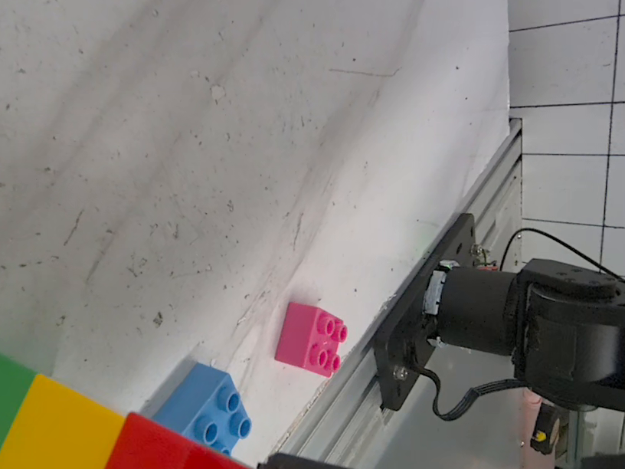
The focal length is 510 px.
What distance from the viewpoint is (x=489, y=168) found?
0.605 meters

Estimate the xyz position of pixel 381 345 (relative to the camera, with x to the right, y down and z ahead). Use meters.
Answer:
(0.047, 0.077, 0.395)

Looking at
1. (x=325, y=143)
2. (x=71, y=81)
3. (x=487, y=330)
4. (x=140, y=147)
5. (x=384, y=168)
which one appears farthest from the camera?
(x=487, y=330)

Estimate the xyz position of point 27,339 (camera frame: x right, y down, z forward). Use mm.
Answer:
(-94, 33, 155)

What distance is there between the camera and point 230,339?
0.823 ft

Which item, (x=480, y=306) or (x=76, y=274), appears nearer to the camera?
(x=76, y=274)

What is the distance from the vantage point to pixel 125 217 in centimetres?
18.8

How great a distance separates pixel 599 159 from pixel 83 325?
62.5cm

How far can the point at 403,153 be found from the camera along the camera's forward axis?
16.14 inches

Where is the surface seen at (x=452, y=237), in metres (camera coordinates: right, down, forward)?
(0.119, 0.004, 0.503)

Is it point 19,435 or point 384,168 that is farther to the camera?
point 384,168

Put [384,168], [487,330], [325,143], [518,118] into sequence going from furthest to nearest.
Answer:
[518,118] → [487,330] → [384,168] → [325,143]

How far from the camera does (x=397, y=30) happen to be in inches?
14.98

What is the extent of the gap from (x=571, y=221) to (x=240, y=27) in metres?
0.573

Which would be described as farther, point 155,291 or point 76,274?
point 155,291

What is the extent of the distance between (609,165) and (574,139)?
0.044 meters

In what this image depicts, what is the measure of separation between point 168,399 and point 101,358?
4.2 cm

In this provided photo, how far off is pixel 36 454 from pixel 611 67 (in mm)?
645

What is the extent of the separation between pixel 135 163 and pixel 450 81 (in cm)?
35.2

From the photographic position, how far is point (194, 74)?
21.4 cm

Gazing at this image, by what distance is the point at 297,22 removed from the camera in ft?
0.906

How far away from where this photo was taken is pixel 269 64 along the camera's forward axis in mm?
258

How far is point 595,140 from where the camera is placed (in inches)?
25.38
